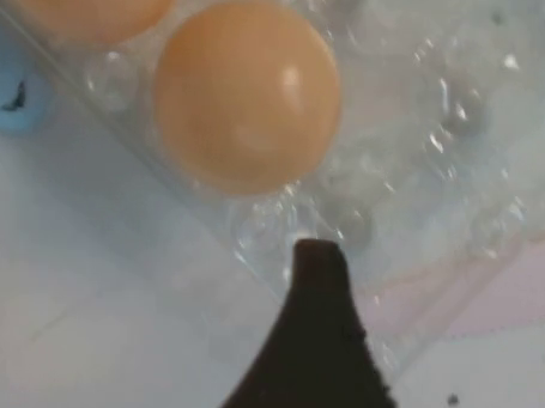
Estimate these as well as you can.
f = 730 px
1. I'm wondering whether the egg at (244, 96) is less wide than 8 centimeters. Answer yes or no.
Yes.
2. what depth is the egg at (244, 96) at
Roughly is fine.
Around 6 inches.
